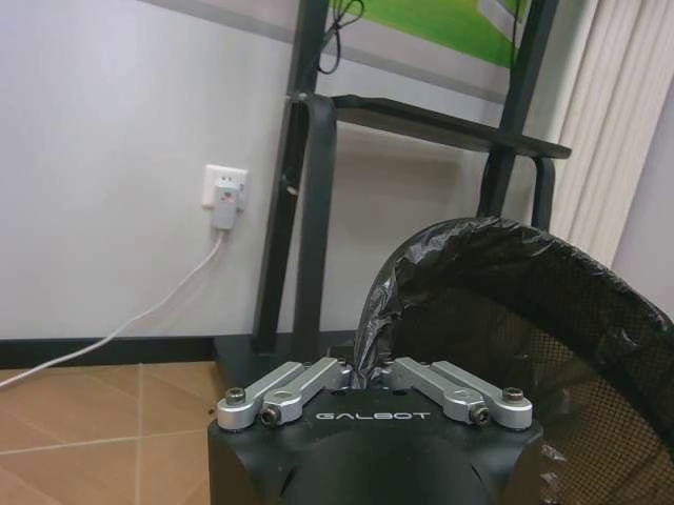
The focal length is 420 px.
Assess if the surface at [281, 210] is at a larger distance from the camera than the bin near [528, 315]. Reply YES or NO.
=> YES
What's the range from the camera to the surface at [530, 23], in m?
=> 0.901 m
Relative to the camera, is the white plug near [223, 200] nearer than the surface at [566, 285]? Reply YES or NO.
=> NO
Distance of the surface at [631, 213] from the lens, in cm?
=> 116.8 cm
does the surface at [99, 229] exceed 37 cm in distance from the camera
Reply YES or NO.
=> YES
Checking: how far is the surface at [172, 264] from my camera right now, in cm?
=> 85.3 cm
